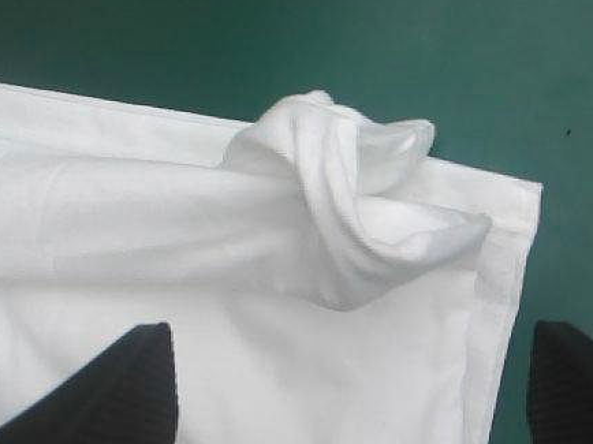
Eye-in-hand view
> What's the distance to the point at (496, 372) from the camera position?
~25.7cm
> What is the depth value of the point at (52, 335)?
~29.0cm
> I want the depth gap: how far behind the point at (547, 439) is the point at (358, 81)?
~16.5cm
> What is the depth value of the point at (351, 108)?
~27.5cm
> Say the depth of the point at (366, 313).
~27.1cm
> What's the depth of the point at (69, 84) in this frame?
~30.8cm
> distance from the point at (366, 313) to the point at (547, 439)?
~16.0cm
